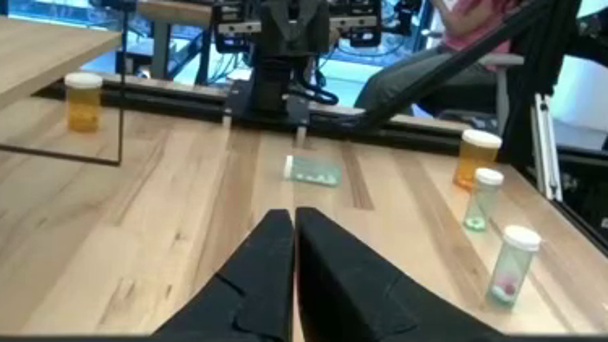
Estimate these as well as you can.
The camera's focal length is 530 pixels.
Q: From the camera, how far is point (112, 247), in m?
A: 0.420
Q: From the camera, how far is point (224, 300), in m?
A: 0.067
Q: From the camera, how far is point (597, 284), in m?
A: 0.515
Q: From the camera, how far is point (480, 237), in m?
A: 0.560
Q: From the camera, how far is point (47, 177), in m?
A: 0.506
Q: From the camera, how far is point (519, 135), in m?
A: 0.776
